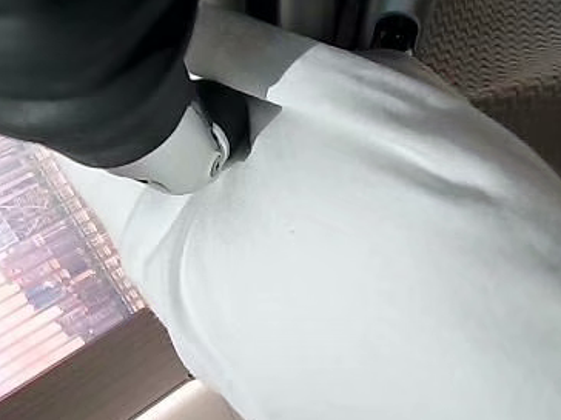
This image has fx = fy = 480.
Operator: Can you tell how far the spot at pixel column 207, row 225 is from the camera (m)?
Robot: 0.104 m
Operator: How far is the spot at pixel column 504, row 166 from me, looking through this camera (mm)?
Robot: 83 mm
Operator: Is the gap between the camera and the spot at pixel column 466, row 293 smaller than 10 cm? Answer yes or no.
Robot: yes
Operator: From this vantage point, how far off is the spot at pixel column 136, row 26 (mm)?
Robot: 59 mm
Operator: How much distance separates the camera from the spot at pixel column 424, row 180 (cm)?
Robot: 8.1 cm
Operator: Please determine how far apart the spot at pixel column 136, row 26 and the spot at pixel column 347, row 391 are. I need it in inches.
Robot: 2.9 in
